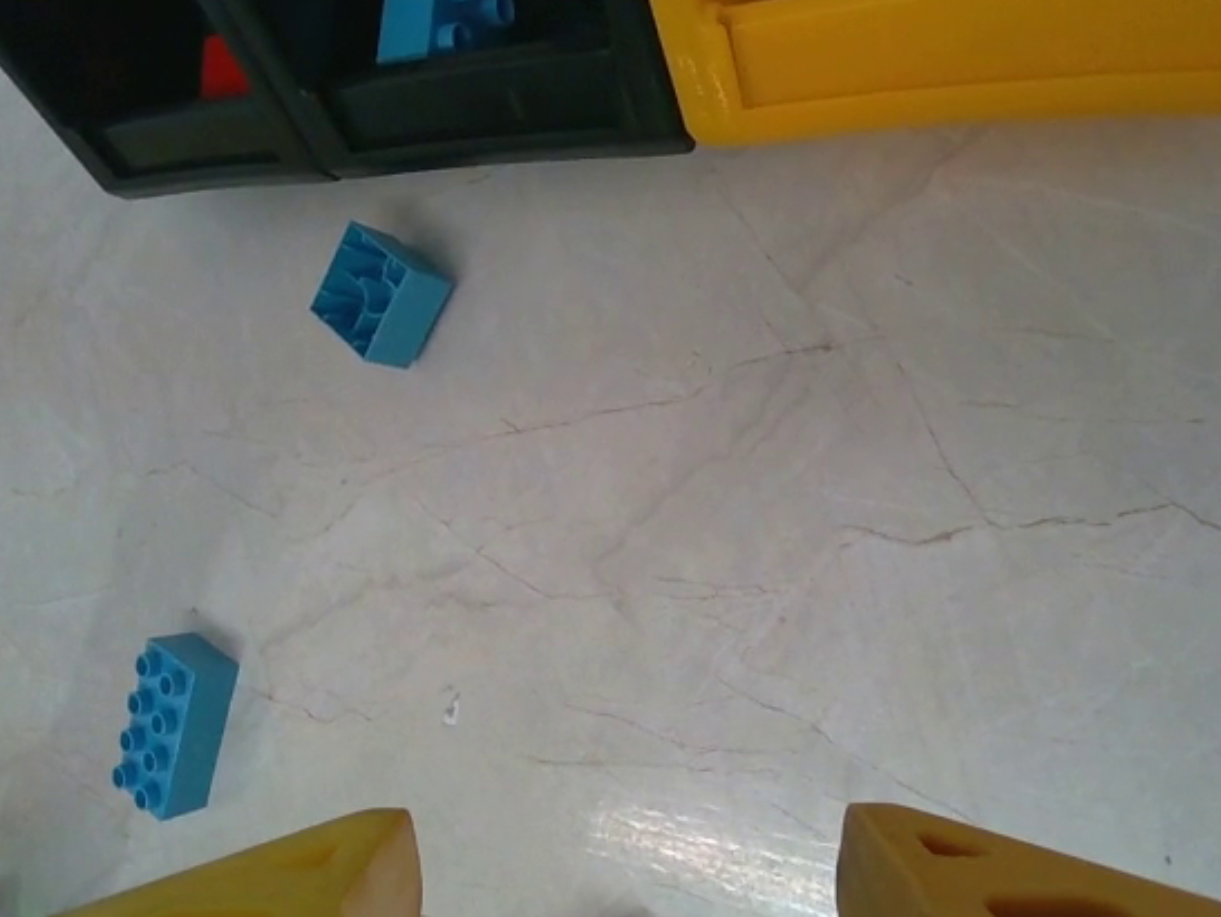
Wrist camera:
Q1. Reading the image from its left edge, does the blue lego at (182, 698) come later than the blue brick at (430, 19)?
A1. no

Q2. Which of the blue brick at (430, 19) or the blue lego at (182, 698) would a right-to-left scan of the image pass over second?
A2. the blue lego

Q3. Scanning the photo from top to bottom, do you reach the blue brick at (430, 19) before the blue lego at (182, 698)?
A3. yes

